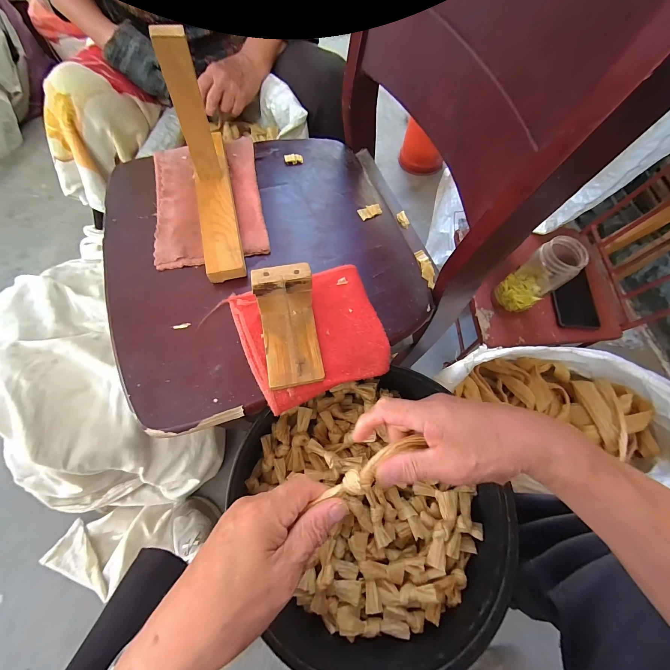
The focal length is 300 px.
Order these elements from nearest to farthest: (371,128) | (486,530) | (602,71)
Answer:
1. (602,71)
2. (486,530)
3. (371,128)

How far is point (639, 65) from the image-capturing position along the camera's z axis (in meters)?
0.158

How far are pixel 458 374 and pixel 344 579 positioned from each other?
324mm

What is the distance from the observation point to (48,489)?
0.549 m

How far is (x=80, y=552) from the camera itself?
0.593 m

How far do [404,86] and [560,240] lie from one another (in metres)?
0.331

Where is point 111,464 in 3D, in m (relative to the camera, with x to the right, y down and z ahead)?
(-0.384, 0.221, 0.507)

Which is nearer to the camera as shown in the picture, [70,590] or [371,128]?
[371,128]

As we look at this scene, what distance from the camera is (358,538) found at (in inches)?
14.83

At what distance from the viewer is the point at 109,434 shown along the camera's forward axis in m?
0.505

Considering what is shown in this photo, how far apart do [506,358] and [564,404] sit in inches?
5.02

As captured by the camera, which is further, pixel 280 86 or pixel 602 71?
pixel 280 86

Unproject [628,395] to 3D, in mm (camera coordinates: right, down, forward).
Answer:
(536, 110, 540)

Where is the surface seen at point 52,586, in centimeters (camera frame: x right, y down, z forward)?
(-55.2, 49.0, 57.7)

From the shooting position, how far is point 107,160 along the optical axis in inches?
21.95

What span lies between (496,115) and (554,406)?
1.730ft

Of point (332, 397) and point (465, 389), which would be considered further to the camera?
point (465, 389)

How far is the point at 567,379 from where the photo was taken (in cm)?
59.2

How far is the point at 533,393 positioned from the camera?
0.588 metres

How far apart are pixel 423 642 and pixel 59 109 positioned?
3.016 ft

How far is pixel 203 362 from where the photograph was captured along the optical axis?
1.123 feet

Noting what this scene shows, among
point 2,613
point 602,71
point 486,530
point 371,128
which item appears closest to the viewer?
point 602,71

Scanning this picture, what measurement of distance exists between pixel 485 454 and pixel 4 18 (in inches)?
75.51
